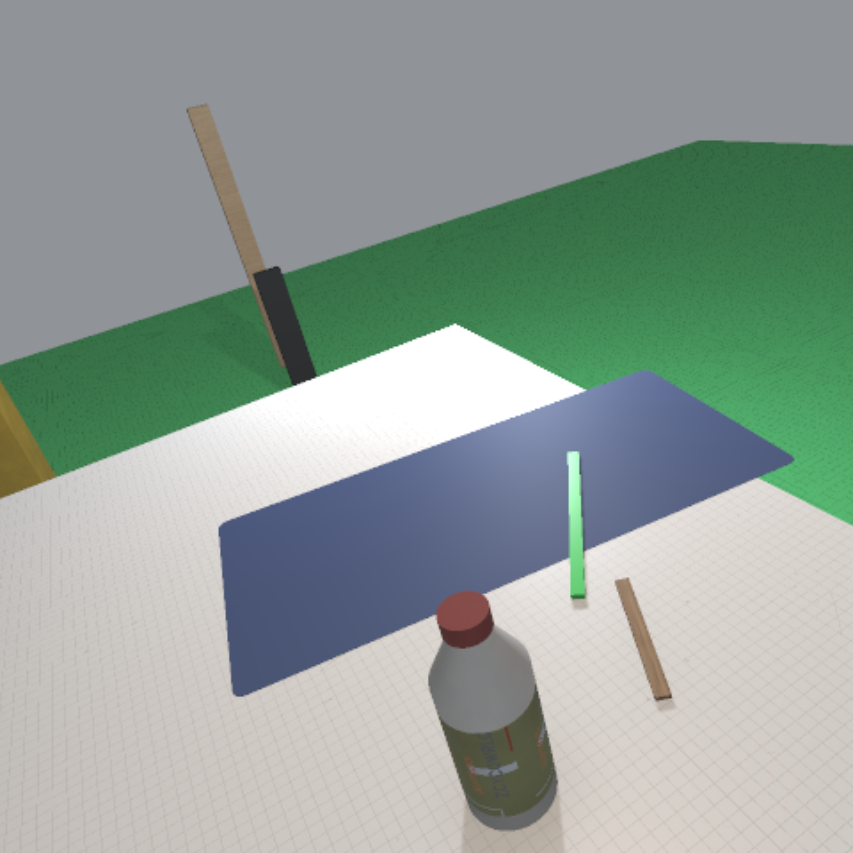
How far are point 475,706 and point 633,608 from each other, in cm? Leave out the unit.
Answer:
22.4
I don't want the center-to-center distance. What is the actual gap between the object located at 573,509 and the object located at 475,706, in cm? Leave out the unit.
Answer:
14.0
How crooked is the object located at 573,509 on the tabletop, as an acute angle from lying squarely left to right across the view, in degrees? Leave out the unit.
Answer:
81
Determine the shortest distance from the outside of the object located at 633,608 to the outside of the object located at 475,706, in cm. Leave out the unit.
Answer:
8.5
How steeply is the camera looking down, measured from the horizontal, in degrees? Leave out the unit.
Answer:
28
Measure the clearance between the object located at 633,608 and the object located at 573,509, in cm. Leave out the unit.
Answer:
2.6
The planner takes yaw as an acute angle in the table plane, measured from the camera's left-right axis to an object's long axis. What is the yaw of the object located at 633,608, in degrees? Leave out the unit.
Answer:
90
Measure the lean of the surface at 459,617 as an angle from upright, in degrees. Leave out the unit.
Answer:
90
